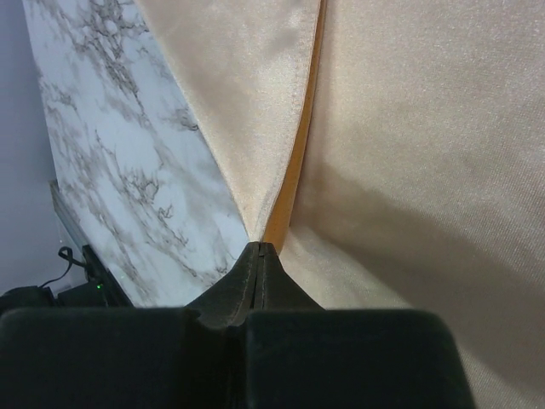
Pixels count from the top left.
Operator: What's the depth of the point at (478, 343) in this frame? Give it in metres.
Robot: I'd estimate 0.120m.
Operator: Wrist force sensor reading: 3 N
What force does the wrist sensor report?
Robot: 3 N
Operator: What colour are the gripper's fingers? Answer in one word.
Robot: Black
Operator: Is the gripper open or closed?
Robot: The gripper is closed.
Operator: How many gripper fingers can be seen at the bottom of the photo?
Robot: Two fingers
